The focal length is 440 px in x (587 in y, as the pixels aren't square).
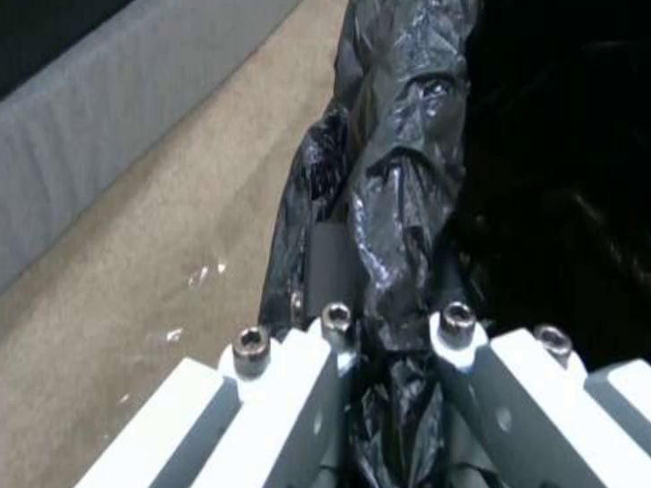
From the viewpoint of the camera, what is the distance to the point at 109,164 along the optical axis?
0.592m

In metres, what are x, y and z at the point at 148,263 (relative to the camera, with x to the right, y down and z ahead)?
(-0.235, 0.018, 0.580)

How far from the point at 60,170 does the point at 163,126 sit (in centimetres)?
18.5

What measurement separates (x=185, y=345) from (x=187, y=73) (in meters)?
0.328

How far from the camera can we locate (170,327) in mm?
543

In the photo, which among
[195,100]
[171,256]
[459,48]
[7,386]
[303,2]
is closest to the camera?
[459,48]

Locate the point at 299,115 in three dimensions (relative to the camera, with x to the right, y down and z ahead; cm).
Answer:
(-4.7, -17.7, 78.6)

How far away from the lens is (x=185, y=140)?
70.0 cm

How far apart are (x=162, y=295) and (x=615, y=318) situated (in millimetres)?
493

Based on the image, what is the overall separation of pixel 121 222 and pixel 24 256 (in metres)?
0.118

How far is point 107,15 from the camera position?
0.507m

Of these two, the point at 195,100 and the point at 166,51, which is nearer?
the point at 166,51

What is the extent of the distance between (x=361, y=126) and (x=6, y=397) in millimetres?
506

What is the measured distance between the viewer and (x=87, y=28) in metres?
0.487

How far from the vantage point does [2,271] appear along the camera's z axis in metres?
0.495

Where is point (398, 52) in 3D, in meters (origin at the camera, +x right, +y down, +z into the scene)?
(0.021, -0.042, 0.124)

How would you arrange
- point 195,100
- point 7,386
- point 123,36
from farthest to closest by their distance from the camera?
point 195,100 → point 123,36 → point 7,386

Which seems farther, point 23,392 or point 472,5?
point 23,392

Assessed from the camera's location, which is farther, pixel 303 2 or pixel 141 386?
pixel 303 2

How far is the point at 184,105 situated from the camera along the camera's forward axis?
0.699 m

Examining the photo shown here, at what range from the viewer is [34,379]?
0.480 metres

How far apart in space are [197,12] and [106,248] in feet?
0.949

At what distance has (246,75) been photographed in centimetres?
81.3
